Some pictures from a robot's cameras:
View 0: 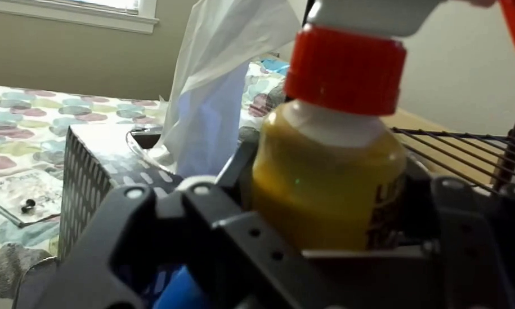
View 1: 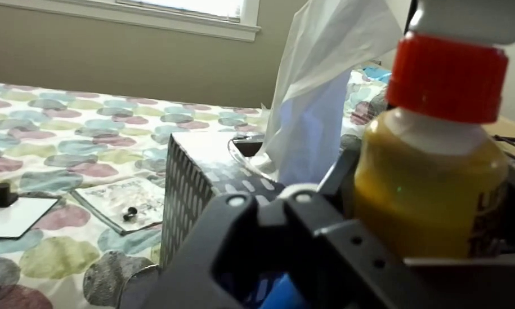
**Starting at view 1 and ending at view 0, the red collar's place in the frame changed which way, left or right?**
left

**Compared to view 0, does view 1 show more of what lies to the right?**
no

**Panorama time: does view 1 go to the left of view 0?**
yes

